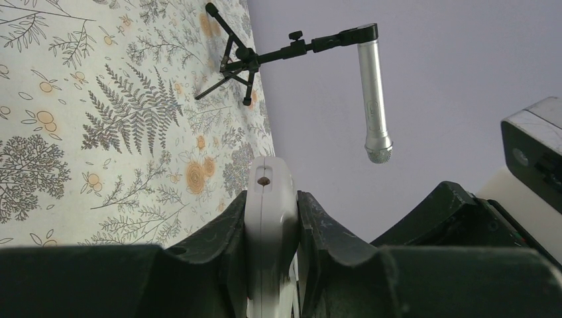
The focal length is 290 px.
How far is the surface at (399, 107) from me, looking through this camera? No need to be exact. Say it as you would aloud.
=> sixty-seven centimetres
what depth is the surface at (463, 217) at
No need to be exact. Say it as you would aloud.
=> sixteen centimetres
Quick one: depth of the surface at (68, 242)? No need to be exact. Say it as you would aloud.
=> twenty-two centimetres
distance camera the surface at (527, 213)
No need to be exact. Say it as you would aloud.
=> sixteen centimetres
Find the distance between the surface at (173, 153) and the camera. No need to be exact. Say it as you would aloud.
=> thirty-five centimetres
